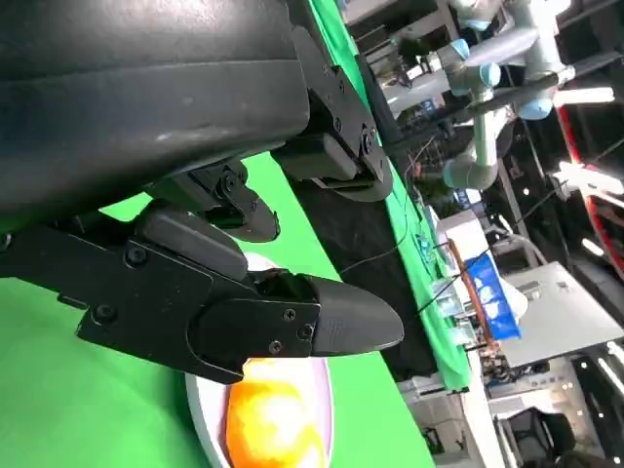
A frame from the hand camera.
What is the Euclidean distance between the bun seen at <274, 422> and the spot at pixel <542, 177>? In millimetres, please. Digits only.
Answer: 6176
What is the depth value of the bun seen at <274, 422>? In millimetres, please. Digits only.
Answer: 250
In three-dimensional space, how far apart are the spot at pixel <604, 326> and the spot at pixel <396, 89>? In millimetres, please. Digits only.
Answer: 1125
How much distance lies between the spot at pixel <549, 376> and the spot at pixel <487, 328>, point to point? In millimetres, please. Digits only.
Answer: 4619
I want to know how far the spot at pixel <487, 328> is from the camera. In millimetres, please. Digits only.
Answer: 1036
